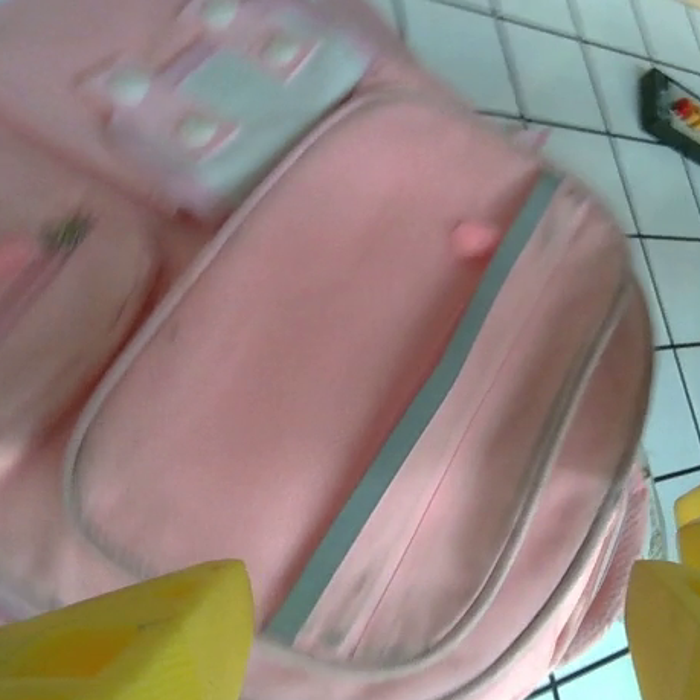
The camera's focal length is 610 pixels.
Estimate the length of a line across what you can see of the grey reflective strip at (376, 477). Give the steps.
Real span ≈ 21.9 cm
Edge pixels: (278, 639), (559, 179)
Apparent span = sqrt((559 - 278)^2 + (639 - 179)^2) = 539 px
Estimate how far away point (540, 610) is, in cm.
22.9
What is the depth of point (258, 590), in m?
0.196
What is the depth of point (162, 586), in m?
0.080
